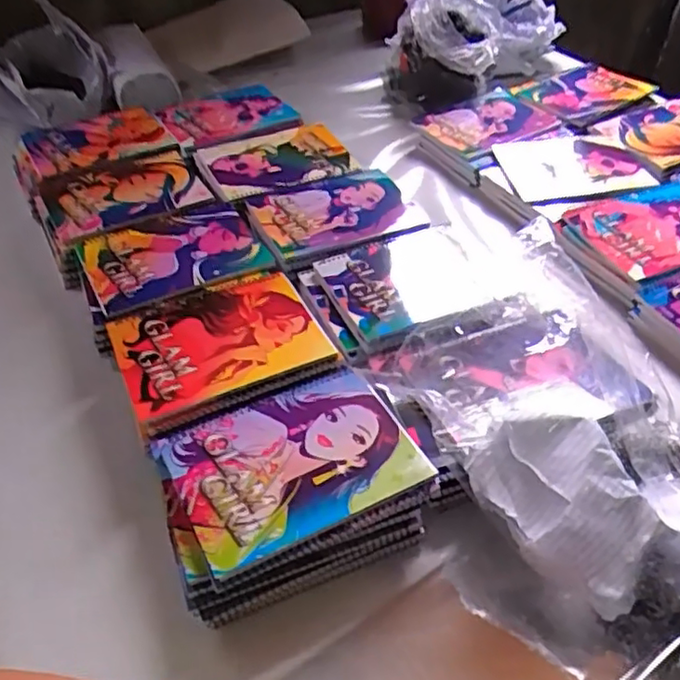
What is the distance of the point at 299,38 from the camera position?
130.1cm

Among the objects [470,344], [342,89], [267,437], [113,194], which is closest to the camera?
[267,437]

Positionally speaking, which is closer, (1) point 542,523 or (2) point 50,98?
(1) point 542,523

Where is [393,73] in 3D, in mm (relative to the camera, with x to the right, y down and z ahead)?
(93, -466, 1140)

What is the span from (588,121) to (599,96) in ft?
0.31

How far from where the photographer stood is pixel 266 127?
98.2 centimetres

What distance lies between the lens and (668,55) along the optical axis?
63.52 inches

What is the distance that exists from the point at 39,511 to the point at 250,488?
0.726ft

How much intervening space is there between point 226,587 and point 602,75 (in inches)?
41.67

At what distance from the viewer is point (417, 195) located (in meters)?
0.96

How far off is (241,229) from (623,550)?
21.46 inches

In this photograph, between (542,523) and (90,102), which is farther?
(90,102)

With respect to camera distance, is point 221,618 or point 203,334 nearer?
point 221,618

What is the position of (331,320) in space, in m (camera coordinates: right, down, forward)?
(-0.009, -0.021, 0.704)

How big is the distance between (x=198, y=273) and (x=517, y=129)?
0.57 metres

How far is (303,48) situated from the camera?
4.327 ft

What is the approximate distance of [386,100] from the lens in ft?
3.67

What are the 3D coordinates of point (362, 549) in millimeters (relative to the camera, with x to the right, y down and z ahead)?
(19, 175, 534)

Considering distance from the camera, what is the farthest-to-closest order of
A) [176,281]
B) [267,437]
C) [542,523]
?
[176,281], [267,437], [542,523]

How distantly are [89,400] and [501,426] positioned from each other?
1.424ft

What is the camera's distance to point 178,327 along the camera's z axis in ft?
2.19

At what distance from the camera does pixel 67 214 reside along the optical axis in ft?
2.70

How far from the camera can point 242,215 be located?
0.82m
